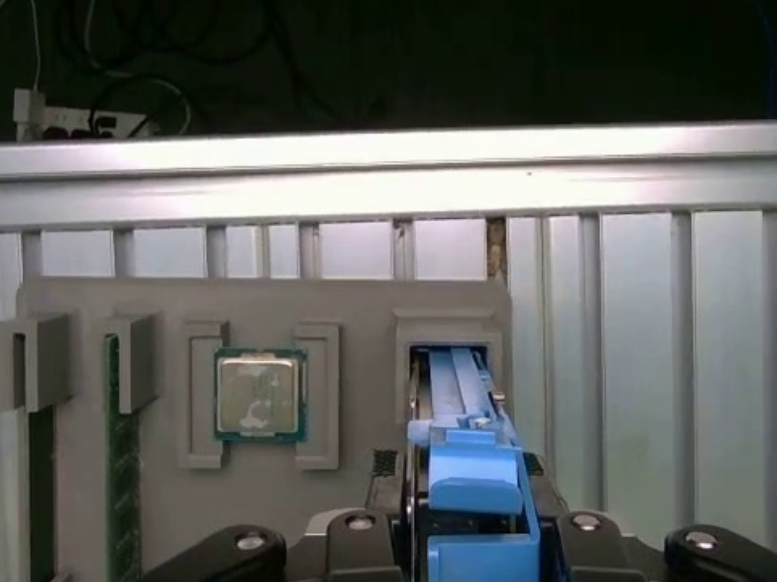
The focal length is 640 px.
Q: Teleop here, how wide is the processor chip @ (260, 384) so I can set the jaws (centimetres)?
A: 3.5 cm.
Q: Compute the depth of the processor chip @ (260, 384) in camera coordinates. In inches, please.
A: 9.9 in.
